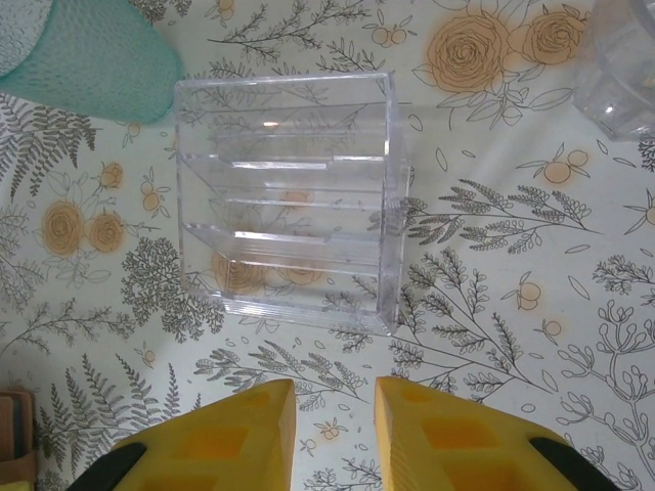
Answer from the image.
Tell me the end-effector-frame translation to the teal tumbler at [93, 56].

left 114mm, up 74mm, forward 142mm

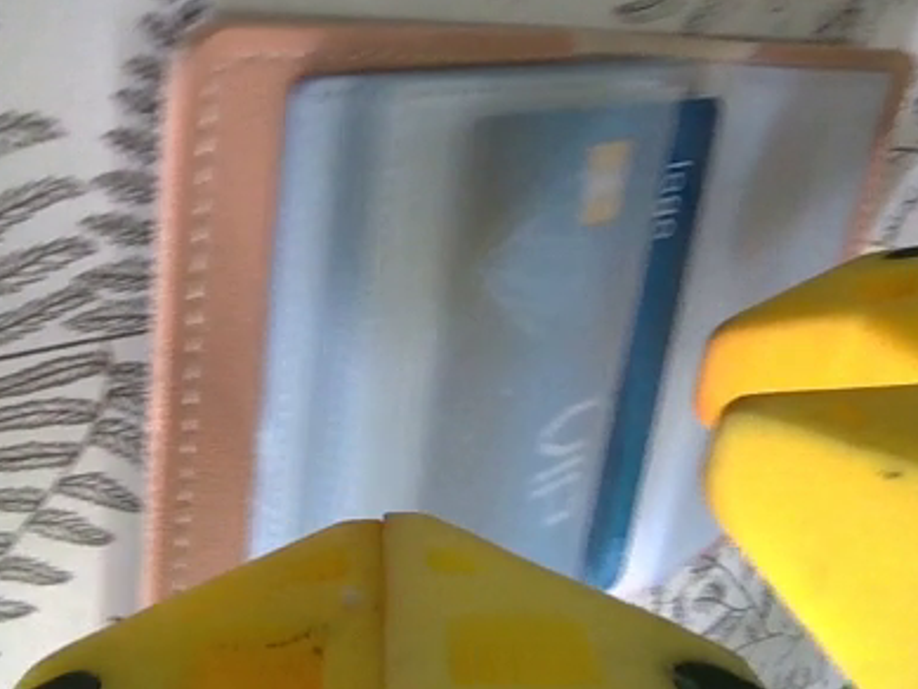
Tell me the end-effector-frame translation to the blue card at [598, 298].

right 31mm, up 5mm, forward 46mm

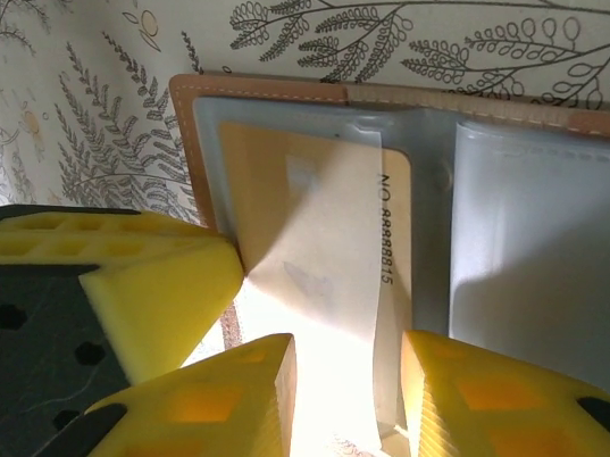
Tell me the end-effector-frame translation to the holder at [568, 254].

right 37mm, up 30mm, back 7mm

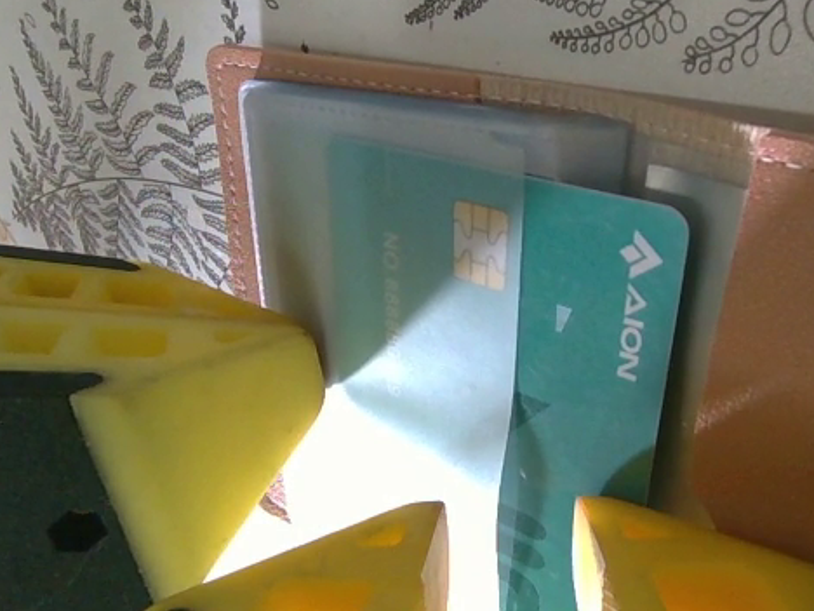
Tell me the end-effector-frame translation to the teal card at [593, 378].

right 10mm, up 23mm, forward 2mm

